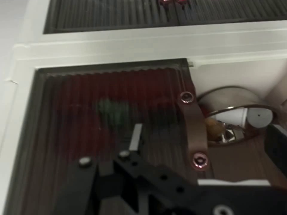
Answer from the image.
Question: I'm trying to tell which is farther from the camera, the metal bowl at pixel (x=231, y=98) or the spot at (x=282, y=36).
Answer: The metal bowl at pixel (x=231, y=98).

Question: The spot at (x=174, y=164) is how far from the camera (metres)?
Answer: Around 0.229 m.

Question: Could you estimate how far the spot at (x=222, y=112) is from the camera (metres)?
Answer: Around 0.363 m.

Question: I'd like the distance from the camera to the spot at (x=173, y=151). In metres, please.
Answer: Around 0.237 m.

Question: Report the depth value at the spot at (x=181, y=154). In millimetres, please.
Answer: Around 234 mm.

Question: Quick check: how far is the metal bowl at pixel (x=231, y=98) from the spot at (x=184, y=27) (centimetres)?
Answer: Around 15.4 cm.

